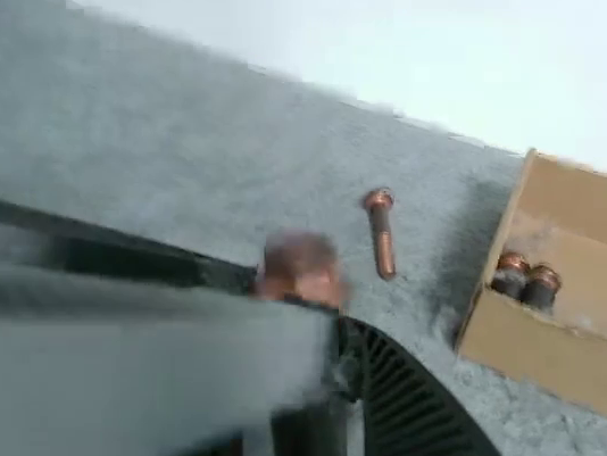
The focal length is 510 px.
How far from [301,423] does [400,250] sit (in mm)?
223

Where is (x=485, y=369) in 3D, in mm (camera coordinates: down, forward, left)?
(70, 250, -90)

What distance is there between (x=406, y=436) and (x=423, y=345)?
18.0 cm

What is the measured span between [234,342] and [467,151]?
390mm

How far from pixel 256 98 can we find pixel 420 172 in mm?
178

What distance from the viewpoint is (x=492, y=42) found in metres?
0.411

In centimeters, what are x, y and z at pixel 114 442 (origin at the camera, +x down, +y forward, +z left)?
(2.7, 6.6, 2.4)

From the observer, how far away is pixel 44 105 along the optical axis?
43.6 centimetres

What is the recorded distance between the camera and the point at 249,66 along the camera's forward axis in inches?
21.58

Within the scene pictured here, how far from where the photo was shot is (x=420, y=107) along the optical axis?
471mm

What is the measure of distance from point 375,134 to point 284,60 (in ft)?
0.473

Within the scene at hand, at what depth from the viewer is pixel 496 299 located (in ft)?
0.736

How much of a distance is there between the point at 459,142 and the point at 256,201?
8.07 inches

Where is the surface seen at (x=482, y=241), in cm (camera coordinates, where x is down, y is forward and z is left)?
(0.9, 33.4, -11.9)

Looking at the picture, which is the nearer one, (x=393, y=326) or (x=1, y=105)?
(x=393, y=326)

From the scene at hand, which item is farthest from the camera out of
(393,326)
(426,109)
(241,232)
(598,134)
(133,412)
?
(426,109)

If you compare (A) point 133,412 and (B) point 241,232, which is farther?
(B) point 241,232

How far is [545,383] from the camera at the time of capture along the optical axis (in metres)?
0.239

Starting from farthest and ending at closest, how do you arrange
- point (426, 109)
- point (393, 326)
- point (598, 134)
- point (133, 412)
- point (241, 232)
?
point (426, 109) > point (598, 134) > point (241, 232) > point (393, 326) > point (133, 412)

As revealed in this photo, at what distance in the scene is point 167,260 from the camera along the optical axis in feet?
0.277

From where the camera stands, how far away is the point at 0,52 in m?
0.517

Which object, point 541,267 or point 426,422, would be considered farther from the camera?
point 541,267

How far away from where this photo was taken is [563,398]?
0.782 ft
